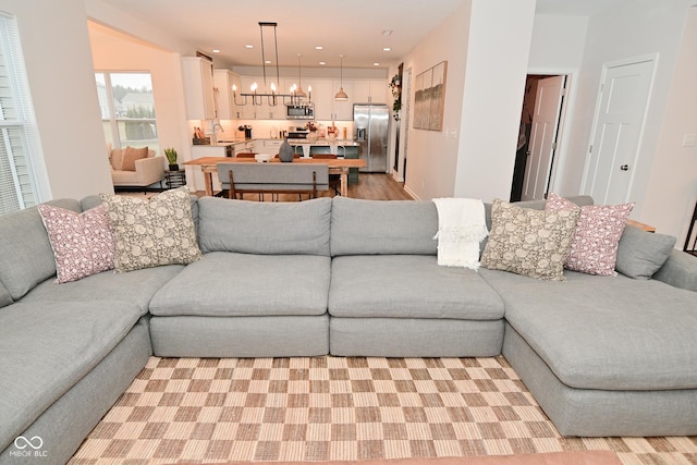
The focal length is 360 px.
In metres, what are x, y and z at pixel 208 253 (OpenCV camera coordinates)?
(-0.98, 0.14, 2.51)

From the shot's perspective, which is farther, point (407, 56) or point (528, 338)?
point (407, 56)

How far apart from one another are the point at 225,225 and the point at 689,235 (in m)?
4.57

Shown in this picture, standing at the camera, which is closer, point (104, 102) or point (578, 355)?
point (578, 355)

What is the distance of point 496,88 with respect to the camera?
155 inches

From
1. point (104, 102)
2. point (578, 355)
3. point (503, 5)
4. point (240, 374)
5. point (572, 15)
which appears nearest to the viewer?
point (578, 355)

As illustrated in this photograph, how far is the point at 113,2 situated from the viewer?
420 cm

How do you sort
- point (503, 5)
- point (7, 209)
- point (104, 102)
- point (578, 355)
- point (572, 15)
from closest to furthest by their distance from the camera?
point (578, 355) → point (7, 209) → point (503, 5) → point (572, 15) → point (104, 102)

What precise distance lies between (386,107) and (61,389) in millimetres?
9124

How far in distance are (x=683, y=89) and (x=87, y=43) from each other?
235 inches

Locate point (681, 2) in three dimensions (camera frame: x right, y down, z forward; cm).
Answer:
(301, -208, 326)

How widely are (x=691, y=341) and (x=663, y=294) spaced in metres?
0.42

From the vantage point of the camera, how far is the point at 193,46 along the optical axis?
21.6ft

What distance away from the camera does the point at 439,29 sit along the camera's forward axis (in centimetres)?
497

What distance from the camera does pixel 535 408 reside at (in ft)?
5.75

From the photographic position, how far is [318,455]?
4.89 ft

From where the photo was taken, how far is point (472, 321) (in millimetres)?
2020

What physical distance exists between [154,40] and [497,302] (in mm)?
5861

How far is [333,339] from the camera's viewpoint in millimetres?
2039

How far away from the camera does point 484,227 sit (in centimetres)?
242

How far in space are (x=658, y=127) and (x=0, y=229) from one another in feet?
17.0

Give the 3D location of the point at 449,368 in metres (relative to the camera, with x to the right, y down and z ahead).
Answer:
(0.57, 0.77, 2.03)
